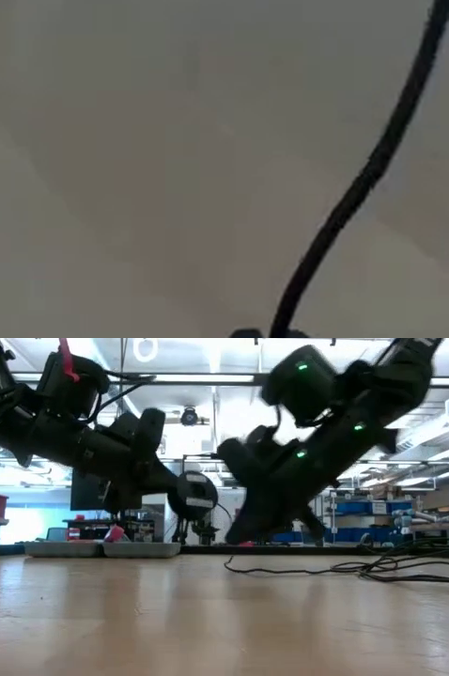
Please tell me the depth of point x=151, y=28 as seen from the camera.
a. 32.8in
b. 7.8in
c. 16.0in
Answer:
b. 7.8in
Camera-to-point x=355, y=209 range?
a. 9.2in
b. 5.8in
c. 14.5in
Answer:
b. 5.8in
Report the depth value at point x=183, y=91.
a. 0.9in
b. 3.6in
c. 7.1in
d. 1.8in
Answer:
c. 7.1in
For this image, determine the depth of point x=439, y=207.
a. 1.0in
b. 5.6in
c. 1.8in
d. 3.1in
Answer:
b. 5.6in
